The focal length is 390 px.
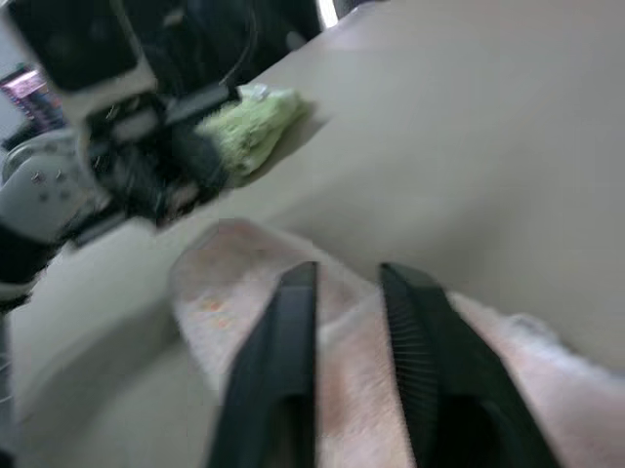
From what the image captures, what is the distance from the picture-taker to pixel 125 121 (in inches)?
7.35

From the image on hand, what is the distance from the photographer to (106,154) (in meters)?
0.186

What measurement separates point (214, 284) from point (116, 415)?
10.5 centimetres

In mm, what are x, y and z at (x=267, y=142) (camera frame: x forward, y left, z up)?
(411, 44, 98)

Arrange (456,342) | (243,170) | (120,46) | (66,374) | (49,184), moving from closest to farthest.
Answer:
1. (456,342)
2. (120,46)
3. (49,184)
4. (66,374)
5. (243,170)

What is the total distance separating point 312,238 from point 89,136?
0.529 ft

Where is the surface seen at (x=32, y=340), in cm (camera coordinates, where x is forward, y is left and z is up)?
(35.2, 25.4, -9.7)

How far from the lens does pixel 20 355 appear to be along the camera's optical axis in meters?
0.343

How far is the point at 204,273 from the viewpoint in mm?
270

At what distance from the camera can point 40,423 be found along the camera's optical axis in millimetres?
273

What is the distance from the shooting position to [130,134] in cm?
18.6

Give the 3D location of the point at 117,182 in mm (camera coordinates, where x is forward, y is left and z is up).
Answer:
(188, 93, 26)

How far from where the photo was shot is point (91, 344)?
31.3 centimetres

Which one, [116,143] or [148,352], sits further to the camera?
[148,352]

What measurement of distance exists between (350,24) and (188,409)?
2.339 feet

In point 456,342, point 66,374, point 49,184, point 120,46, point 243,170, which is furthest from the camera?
point 243,170

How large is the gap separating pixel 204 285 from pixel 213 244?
34 millimetres

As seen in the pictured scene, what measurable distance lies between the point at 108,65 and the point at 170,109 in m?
0.032

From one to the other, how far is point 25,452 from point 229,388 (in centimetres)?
29.0

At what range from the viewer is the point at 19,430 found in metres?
0.277

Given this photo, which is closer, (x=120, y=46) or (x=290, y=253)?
(x=120, y=46)

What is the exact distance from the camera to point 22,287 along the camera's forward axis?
25.9cm
